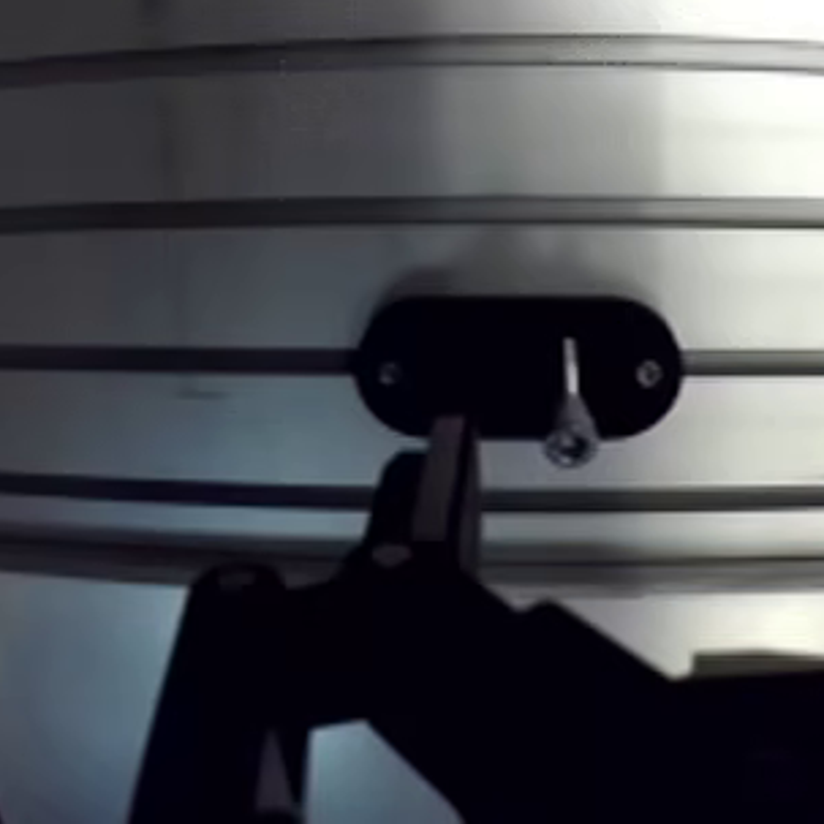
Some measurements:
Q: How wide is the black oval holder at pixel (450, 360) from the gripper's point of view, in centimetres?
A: 4.4 centimetres
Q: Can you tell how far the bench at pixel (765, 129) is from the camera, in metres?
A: 0.319 metres
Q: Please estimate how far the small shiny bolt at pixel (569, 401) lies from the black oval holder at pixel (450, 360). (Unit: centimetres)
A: 4.6 centimetres
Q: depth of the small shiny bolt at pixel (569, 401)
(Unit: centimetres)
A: 30.0 centimetres
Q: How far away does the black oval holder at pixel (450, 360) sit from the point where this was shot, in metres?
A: 0.325 metres
